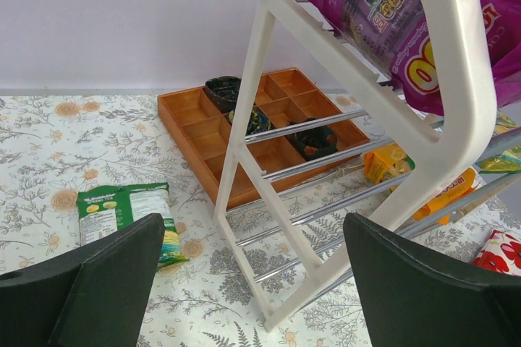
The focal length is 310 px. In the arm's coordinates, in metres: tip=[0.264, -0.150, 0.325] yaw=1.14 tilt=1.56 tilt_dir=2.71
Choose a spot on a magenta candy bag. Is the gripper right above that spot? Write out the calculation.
Magenta candy bag: pixel (387, 39)
Where the gripper would land: (199, 346)
Error right in the image ~ 0.059 m
Error up in the image ~ 0.085 m
Image right, in the arm's axes = (cos(yaw), sin(yaw)) = (cos(1.14), sin(1.14)) = (0.418, 0.909)
Image up, in the arm's axes = (-sin(yaw), cos(yaw)) = (-0.909, 0.418)
Move = error right * image right + error up * image up = 0.059 * (0.418, 0.909) + 0.085 * (-0.909, 0.418) = (-0.053, 0.089) m
Target = tip + move = (0.264, -0.150) + (-0.053, 0.089) = (0.211, -0.061) m
Distance to move = sqrt((-0.053)**2 + 0.089**2) = 0.104 m
Lined up (within 0.02 m)? 0.104 >= 0.02, so no
